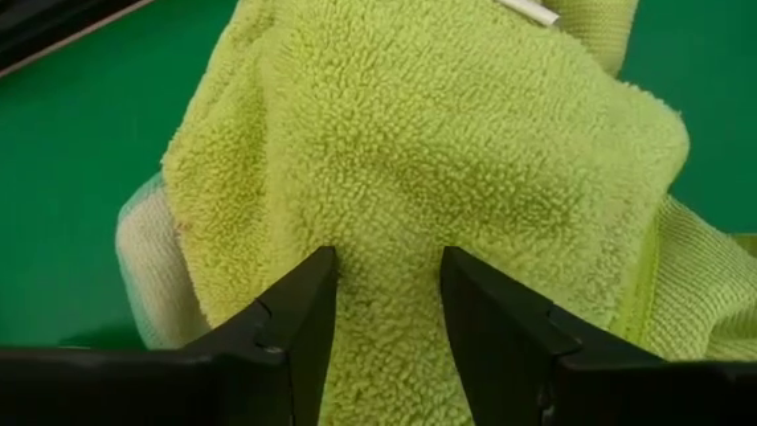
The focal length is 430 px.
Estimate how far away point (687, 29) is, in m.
0.169
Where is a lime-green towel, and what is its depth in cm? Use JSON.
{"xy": [440, 175], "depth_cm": 10.9}
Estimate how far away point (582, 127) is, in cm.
11.2
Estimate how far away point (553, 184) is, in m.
0.105
